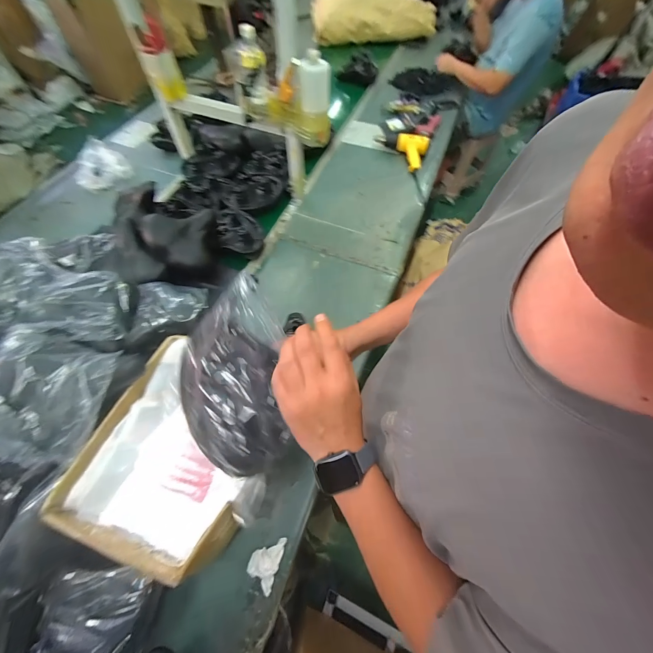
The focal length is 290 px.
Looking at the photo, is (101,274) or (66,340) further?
(101,274)

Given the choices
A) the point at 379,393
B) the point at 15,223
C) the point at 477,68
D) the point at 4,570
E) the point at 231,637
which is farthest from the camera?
the point at 477,68

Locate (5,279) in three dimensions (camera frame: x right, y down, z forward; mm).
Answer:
(-872, -127, 789)

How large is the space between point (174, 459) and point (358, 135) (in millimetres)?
1626

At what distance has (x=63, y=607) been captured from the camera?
0.555 m

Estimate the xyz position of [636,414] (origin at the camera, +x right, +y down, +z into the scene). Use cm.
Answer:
(14.4, 4.1, 13.5)

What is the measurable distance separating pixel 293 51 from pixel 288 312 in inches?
76.13

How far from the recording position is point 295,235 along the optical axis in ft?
3.956

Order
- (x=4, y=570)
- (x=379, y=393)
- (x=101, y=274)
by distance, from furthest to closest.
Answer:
(x=101, y=274)
(x=4, y=570)
(x=379, y=393)

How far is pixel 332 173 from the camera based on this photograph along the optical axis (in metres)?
1.372

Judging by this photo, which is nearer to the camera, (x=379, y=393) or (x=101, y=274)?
(x=379, y=393)

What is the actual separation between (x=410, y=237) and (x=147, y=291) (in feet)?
3.314

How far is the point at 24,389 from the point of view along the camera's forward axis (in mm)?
562

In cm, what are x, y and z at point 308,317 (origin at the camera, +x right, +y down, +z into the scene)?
(-6.1, -2.9, 96.5)

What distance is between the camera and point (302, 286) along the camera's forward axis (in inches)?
42.47

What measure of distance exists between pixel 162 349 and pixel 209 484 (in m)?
0.332

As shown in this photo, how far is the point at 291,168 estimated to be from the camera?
114.7cm

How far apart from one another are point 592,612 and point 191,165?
1.598 m

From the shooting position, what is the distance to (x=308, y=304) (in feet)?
3.317

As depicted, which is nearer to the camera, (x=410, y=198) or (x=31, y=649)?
(x=31, y=649)

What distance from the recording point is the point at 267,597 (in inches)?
25.51

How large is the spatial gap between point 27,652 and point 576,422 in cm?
100.4

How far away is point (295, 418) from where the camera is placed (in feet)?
1.035
